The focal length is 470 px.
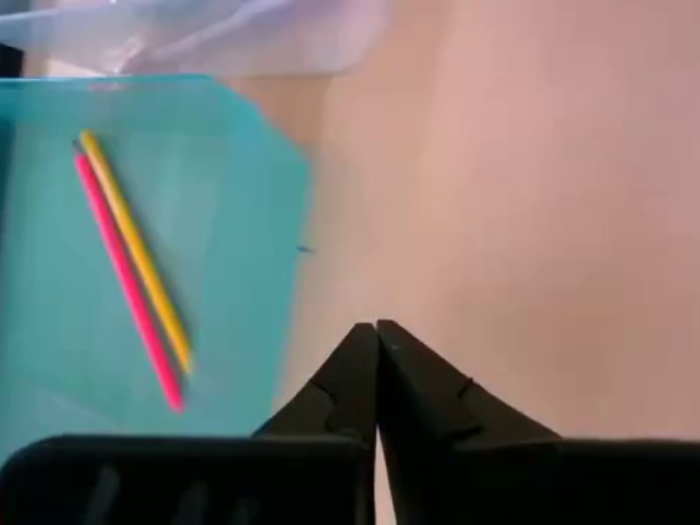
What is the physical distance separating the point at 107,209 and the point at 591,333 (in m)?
0.23

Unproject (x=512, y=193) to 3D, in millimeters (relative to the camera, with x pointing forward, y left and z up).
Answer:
(165, -55, 24)

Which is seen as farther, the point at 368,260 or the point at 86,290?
the point at 86,290

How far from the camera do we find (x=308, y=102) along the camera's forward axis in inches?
7.86

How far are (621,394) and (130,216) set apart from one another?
22.2cm

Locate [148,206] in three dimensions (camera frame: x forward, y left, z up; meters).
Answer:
(0.232, 0.102, 0.028)

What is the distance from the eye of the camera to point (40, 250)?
0.862 feet

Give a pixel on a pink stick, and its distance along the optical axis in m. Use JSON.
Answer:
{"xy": [133, 285], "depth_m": 0.229}

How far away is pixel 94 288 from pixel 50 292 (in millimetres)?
36

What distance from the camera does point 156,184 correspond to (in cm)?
23.1

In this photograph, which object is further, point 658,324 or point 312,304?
point 312,304

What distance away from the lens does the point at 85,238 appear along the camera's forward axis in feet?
0.82

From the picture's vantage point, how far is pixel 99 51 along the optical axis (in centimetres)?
24.6

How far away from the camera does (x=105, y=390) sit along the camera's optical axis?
23.5 centimetres

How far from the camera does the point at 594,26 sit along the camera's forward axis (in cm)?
16.0

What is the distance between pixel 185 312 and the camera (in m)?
0.22

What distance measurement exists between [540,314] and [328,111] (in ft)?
0.37

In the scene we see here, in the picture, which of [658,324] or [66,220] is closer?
[658,324]
